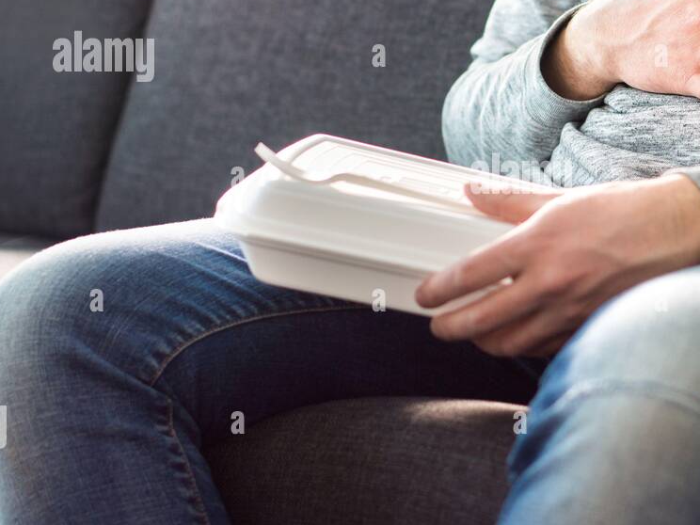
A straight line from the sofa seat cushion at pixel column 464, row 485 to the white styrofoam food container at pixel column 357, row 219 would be 16.9 centimeters long.
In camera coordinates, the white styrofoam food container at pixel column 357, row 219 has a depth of 102.2 centimeters.
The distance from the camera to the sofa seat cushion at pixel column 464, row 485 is 104.9 centimeters.
